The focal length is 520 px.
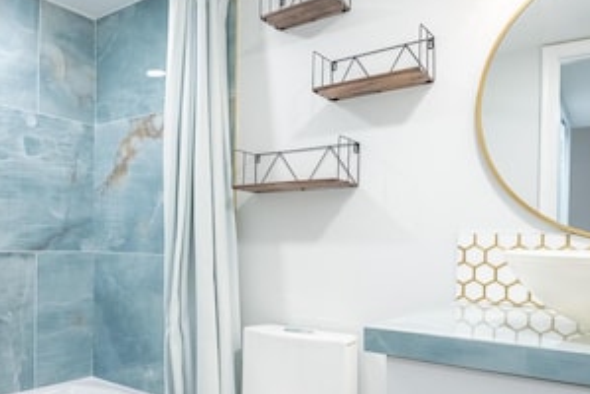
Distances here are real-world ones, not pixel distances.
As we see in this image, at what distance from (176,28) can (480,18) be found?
107 centimetres

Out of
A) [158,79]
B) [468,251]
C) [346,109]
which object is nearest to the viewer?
[468,251]

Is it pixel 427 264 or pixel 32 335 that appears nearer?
pixel 427 264

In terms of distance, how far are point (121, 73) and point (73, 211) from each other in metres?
0.72

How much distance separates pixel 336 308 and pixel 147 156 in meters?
1.18

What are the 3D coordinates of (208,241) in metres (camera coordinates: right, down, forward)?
(-0.33, 0.17, 1.92)

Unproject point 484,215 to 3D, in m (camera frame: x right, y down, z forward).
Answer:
(0.56, 0.07, 1.65)

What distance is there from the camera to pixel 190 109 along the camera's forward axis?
78.2 inches

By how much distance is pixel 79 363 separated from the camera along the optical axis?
2472 millimetres

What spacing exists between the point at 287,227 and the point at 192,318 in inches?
19.8

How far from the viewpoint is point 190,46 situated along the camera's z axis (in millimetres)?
2026

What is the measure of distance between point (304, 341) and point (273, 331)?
141 mm

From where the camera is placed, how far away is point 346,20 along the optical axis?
198 centimetres

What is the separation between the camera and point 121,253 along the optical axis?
248 centimetres

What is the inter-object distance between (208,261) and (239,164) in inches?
18.6

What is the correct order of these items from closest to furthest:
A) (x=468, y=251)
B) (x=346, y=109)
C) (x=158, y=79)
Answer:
1. (x=468, y=251)
2. (x=346, y=109)
3. (x=158, y=79)

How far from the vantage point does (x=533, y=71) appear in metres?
1.64

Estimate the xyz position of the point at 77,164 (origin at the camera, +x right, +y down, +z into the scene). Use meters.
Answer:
(-1.10, -0.16, 2.56)

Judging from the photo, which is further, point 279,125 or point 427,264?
point 279,125

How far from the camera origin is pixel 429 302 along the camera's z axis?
1.71 m

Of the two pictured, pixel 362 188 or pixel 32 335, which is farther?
pixel 32 335

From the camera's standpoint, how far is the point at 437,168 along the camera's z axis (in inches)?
68.8

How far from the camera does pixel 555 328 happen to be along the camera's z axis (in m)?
1.22
